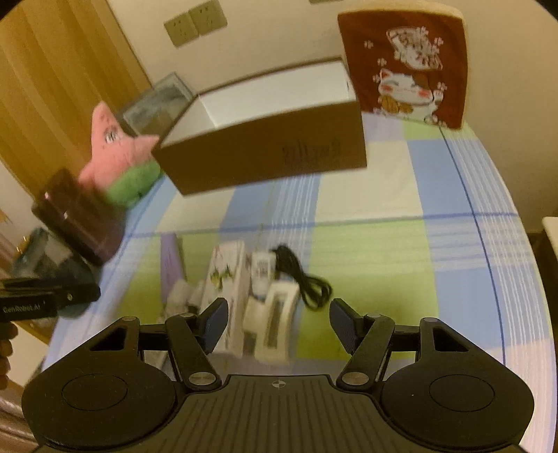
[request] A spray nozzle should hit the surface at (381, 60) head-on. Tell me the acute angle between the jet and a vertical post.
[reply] 88 deg
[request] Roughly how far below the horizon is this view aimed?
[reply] 47 deg
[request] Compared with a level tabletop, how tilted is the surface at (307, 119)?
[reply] 89 deg
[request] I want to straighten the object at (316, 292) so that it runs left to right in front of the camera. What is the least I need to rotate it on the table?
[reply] 56 deg
